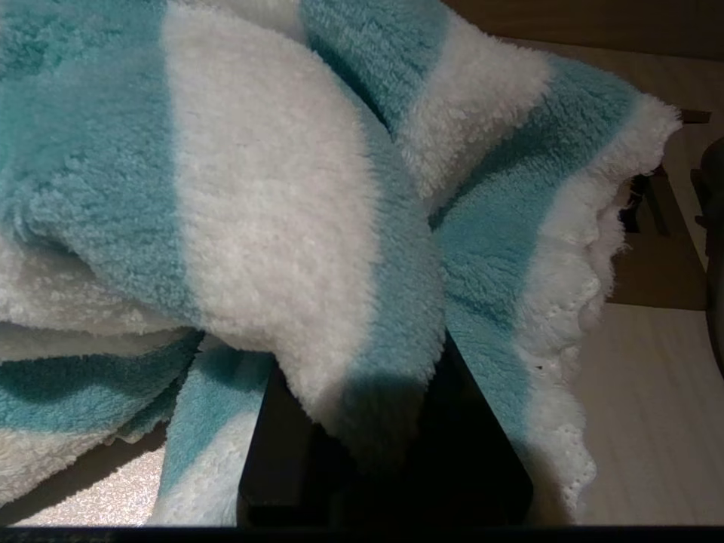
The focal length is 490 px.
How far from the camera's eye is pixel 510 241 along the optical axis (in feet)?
0.383

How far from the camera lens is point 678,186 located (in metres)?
0.248

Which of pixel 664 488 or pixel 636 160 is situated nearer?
pixel 636 160

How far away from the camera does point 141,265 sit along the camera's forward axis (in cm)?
7.4

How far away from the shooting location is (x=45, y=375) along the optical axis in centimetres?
11.6

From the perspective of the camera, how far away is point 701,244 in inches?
9.16

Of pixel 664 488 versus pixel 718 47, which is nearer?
pixel 664 488

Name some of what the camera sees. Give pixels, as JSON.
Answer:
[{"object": "cloth", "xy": [225, 211]}]

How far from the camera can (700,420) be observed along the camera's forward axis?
0.653 ft

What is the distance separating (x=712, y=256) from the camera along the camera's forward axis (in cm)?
22.7

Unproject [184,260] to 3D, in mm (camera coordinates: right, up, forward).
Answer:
(-28, 2, 75)

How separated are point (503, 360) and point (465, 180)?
0.042 meters

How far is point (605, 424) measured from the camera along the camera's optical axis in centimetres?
19.2

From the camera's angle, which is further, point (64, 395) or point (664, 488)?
point (664, 488)

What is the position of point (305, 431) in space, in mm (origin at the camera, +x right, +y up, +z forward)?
(-9, -25, 74)

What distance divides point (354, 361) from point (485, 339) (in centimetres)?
4.6

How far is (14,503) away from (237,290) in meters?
0.123

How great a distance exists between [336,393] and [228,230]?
3.1 centimetres
